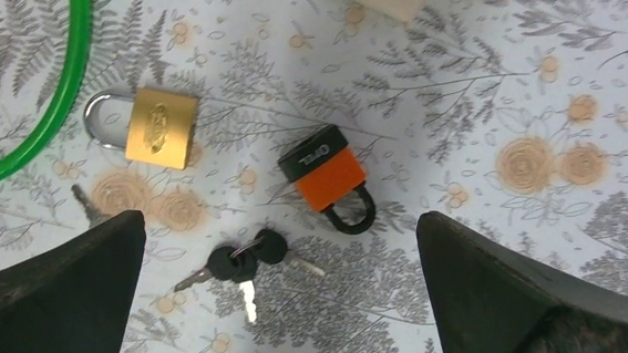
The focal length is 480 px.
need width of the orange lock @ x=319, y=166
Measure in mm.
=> 41 millimetres
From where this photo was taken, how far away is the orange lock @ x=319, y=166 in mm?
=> 305 millimetres
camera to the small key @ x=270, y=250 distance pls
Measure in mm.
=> 326 millimetres
